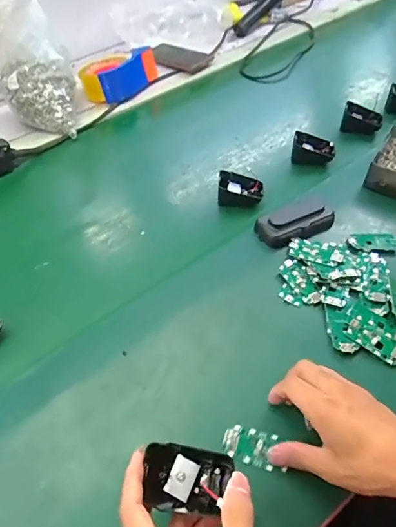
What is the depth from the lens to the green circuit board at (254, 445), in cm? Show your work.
Edge pixels: (226, 430), (277, 443)
Physical size across the view ≈ 5.1 cm
Apparent size = √((277 − 226)² + (443 − 430)²) = 53 px
Focal length ≈ 400 px
Distance from the camera = focal length × physical size ÷ apparent size = 400 × 5.1 ÷ 53 = 38.5 cm
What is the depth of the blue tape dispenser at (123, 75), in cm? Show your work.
Edge pixels: (84, 89), (156, 64)
Physical size across the view ≈ 15.9 cm
Apparent size = √((156 − 84)² + (89 − 64)²) = 76 px
Distance from the camera = focal length × physical size ÷ apparent size = 400 × 15.9 ÷ 76 = 83.7 cm
